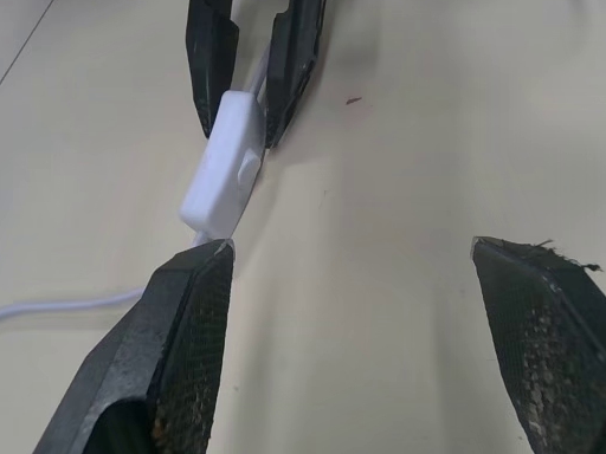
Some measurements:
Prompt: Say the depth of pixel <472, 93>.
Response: roughly 19.1 centimetres

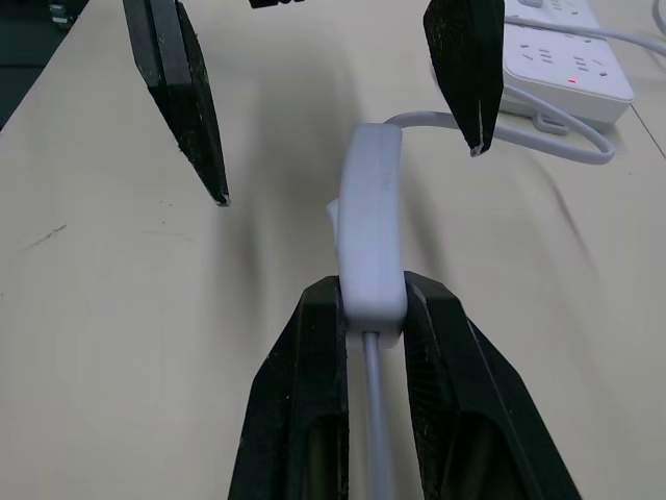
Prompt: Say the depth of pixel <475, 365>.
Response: roughly 6.6 centimetres

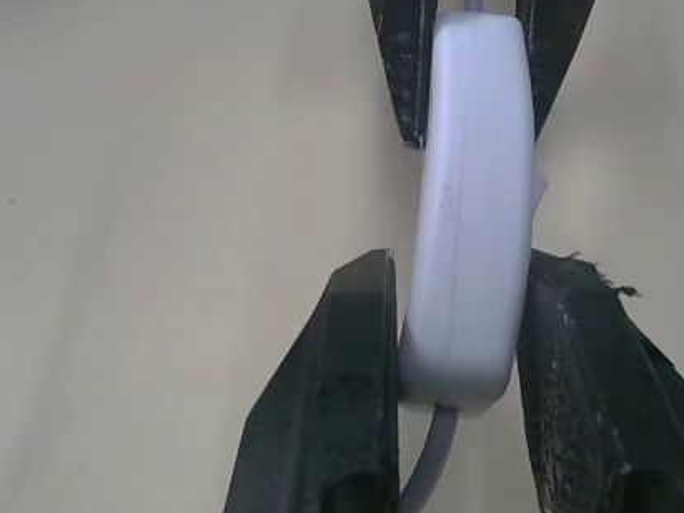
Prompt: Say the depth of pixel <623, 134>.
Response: roughly 16.2 centimetres

